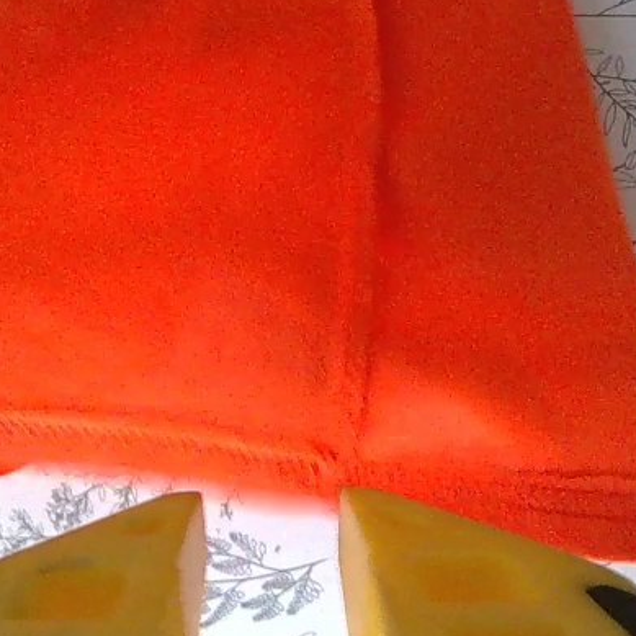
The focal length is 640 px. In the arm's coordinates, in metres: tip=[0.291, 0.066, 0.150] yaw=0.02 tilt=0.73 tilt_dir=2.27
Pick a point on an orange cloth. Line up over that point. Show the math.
Orange cloth: pixel (200, 182)
Where the gripper would land: (422, 446)
Gap right in the picture ≈ -0.063 m
Gap up in the picture ≈ 0.076 m
Picture right, in the arm's axes = (cos(yaw), sin(yaw)) = (cos(0.02), sin(0.02)) = (1.000, 0.020)
Picture up, in the arm's axes = (-sin(yaw), cos(yaw)) = (-0.020, 1.000)
Move = gap right · picture right + gap up · picture up = -0.063 · (1.000, 0.020) + 0.076 · (-0.020, 1.000) = (-0.065, 0.075) m
Target = tip + move = (0.291, 0.066) + (-0.065, 0.075) = (0.226, 0.141) m
Length of the move = √((-0.065)² + 0.075²) = 0.099 m
Lined up already (within 0.02 m)? 0.099 ≥ 0.02, so no
